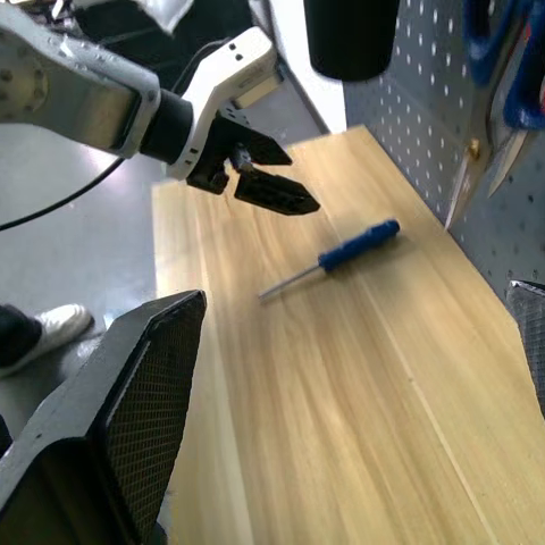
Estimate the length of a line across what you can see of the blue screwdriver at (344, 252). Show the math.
Actual size ≈ 15.2 cm
Edges: (259, 298), (397, 224)
Size in pixels = √((397 - 259)² + (298 - 224)²) = 157 px
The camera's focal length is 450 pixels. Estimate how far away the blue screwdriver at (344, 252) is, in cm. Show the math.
Distance = focal length · actual size / size in pixels = 450 · 15.2 / 157 = 43.6 cm
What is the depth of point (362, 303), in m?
0.399
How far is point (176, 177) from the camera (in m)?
0.353
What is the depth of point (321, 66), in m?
0.320
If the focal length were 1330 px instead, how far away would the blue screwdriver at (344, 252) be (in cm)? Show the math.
Distance = focal length · actual size / size in pixels = 1330 · 15.2 / 157 = 128.8 cm
